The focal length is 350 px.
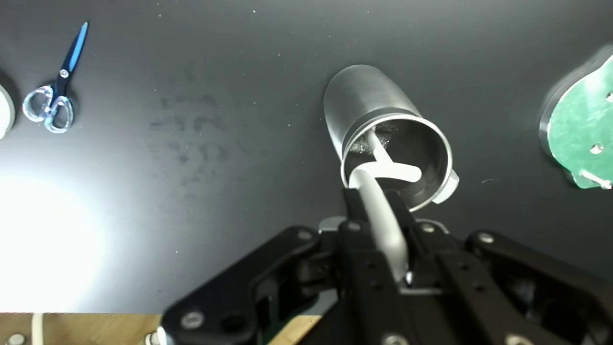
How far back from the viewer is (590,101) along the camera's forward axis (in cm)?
46.1

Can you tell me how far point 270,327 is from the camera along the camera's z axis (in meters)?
0.103

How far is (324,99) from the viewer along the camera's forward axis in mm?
455

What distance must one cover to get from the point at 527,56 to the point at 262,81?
353mm

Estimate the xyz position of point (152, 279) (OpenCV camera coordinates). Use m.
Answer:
(-0.265, 0.179, 0.598)

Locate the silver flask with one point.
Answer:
(368, 93)

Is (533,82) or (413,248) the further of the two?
(533,82)

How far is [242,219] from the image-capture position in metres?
0.554

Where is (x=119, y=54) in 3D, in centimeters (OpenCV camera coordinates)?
(-25.3, -16.0, 47.0)

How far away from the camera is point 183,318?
0.082 meters

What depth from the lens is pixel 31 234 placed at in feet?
1.878

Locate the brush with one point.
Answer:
(385,169)

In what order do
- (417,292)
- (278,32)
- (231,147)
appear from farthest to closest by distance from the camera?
(231,147), (278,32), (417,292)

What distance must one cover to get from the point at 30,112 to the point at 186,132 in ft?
0.714

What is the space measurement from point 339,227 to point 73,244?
0.606 m

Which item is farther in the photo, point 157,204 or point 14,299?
point 14,299

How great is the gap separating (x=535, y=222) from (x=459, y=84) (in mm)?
256

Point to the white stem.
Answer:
(379, 149)

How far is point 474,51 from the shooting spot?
0.460 meters

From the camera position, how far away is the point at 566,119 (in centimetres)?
46.9
